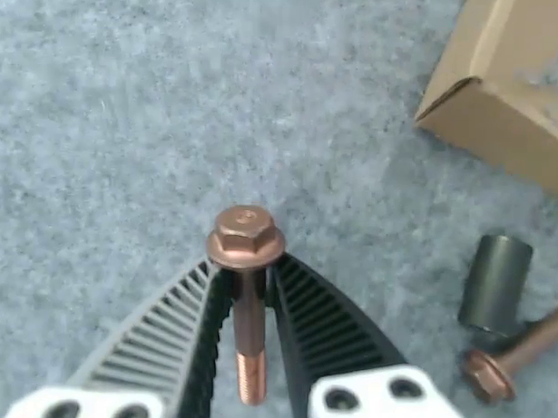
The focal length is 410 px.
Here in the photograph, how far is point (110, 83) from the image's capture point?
0.558 feet

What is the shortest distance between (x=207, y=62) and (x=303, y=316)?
0.402 ft

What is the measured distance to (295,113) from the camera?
0.172 m

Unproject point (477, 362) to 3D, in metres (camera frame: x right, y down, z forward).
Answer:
(0.071, 0.055, 0.147)

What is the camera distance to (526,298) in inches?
6.43

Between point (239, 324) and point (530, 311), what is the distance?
11.8 centimetres

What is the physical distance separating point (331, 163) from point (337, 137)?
0.012m

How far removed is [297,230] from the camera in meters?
0.165

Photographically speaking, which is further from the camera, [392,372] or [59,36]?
[59,36]

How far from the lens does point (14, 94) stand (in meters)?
0.168

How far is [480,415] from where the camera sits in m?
0.157

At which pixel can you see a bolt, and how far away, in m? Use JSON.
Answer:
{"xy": [248, 239], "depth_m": 0.108}

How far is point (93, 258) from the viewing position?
0.161 meters

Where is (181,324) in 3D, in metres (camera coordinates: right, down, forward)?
(-0.022, 0.026, 0.093)

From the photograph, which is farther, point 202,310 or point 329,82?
point 329,82

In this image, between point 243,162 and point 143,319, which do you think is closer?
point 143,319

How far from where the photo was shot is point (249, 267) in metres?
0.109

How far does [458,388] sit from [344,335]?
0.327 ft
